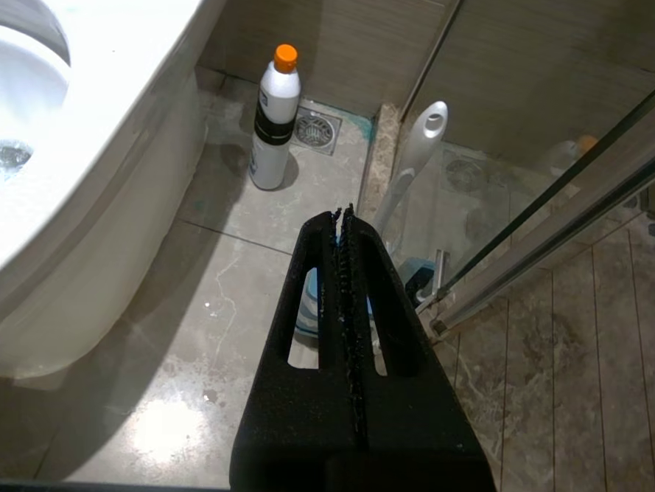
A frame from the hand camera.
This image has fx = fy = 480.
At what distance from the camera does point (299, 167) appear?
1. 909 mm 2. 1519 mm 3. 325 mm 4. 544 mm
1
At what distance from the camera does point (504, 248) appear?
1. 354 mm 2. 594 mm
1
At what distance from the camera does point (158, 161) appear?
1. 629 mm 2. 343 mm
1
At what distance from the camera does point (98, 384) appear?
1. 643 mm 2. 326 mm
1
